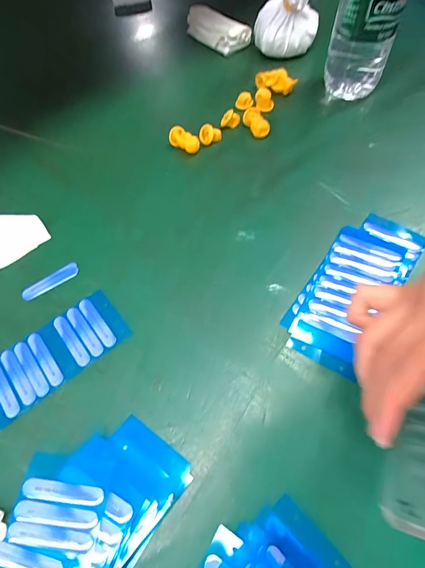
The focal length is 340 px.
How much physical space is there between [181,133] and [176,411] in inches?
11.41

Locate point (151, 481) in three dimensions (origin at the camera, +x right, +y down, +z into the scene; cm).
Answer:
(-3.9, 12.6, 22.1)

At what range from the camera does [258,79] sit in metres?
0.417

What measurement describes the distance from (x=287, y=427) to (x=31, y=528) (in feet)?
0.556

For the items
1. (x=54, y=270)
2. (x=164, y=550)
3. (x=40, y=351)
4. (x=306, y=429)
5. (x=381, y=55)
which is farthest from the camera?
(x=381, y=55)

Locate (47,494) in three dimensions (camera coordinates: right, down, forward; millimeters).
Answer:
(-100, 128, 210)

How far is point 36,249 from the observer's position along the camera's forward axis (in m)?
0.329

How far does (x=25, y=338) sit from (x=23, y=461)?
0.093 m

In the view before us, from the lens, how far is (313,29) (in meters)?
0.433

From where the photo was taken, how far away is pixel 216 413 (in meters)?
0.247

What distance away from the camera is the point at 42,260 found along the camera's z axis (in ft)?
1.056

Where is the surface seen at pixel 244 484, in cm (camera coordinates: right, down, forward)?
(2.1, 13.1, 22.5)

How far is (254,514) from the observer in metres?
0.216

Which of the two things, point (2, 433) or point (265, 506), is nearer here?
point (265, 506)

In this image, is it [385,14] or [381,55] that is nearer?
[385,14]

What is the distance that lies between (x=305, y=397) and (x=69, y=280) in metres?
0.222

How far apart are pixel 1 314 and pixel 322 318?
270 mm

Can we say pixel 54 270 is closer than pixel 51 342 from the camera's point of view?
No

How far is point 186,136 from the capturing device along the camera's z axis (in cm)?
37.6

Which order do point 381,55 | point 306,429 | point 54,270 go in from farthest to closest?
point 381,55 → point 54,270 → point 306,429

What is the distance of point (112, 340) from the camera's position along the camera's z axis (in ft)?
0.910

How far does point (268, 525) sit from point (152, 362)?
131 millimetres

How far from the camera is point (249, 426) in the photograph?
9.50 inches
